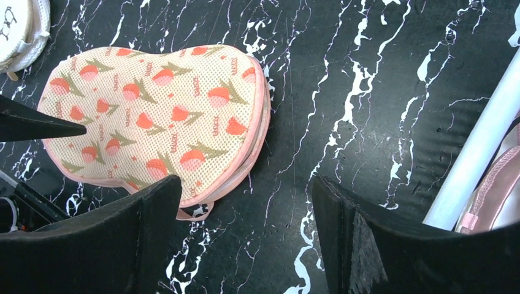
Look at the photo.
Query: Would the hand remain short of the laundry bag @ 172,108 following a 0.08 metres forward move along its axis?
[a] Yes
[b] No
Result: a
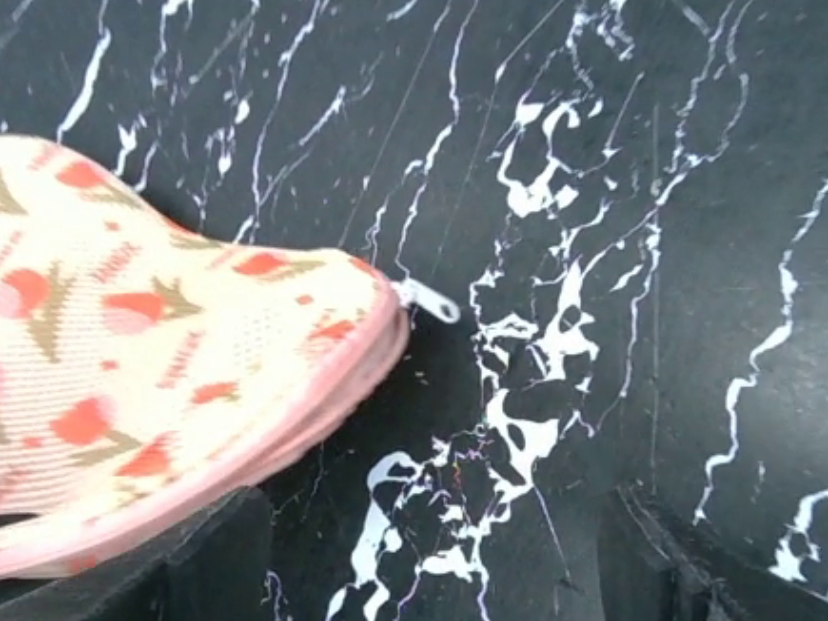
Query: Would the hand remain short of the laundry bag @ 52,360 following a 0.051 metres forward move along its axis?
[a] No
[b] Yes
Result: b
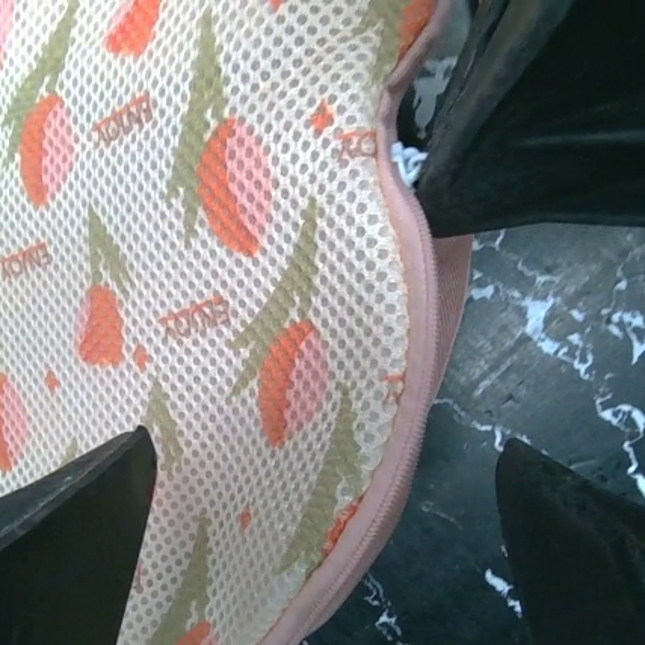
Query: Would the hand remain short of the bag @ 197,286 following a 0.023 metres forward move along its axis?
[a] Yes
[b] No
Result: a
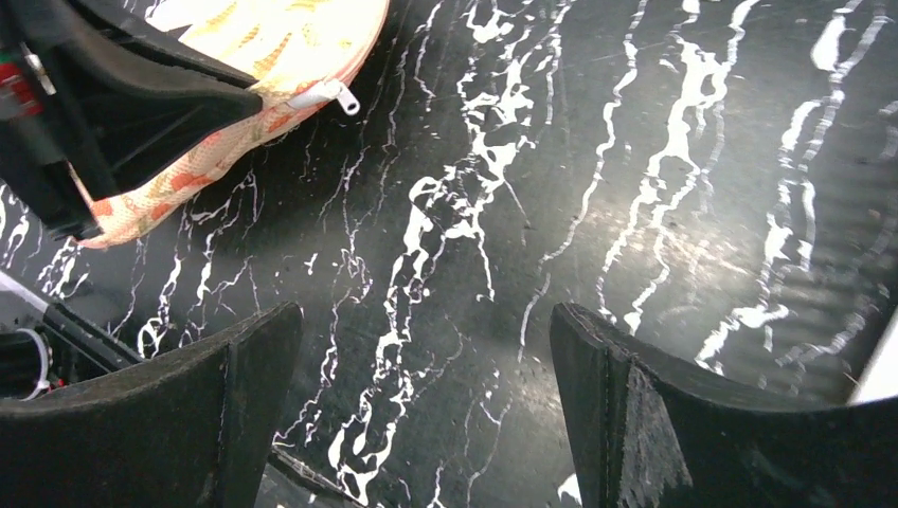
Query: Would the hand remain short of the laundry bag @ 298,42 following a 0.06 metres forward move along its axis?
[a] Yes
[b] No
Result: a
